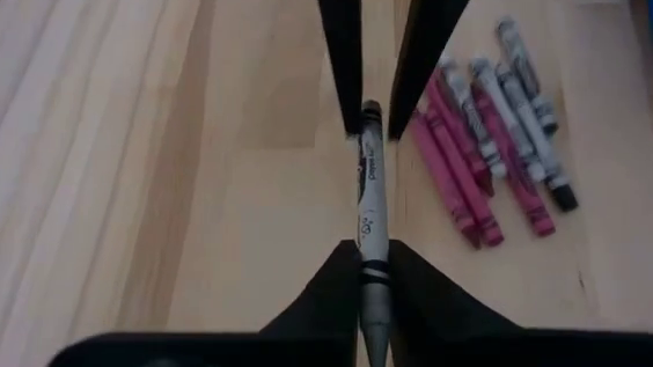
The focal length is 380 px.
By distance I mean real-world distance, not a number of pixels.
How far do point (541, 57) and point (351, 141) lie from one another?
0.404 feet

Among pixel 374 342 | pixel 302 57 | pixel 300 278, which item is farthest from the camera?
pixel 302 57

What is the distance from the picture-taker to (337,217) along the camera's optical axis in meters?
0.20

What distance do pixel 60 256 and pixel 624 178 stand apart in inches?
11.83

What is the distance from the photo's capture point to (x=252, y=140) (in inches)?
8.65

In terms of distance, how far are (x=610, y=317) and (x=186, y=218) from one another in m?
0.21

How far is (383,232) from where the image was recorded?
0.324 feet

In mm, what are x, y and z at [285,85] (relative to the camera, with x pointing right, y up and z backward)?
(-25, 60, -232)

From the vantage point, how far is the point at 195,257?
0.20m

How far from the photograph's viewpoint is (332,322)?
0.06m

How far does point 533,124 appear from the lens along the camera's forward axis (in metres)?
0.19

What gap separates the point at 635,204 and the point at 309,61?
0.19m

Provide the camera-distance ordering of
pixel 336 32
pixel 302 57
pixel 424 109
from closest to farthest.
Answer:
pixel 336 32, pixel 424 109, pixel 302 57

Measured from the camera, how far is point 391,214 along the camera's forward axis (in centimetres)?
19.2

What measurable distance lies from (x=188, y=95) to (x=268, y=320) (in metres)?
0.15

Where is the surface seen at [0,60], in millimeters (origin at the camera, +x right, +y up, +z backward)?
(-231, 87, -273)

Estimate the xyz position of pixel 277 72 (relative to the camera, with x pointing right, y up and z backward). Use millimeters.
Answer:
(-31, 69, -237)

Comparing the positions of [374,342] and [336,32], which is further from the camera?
[336,32]

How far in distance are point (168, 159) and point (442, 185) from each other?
0.16 metres

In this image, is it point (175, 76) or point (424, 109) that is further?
point (175, 76)

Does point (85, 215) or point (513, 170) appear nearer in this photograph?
point (513, 170)

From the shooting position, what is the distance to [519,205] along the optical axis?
185 millimetres

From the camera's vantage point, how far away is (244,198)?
0.21 m
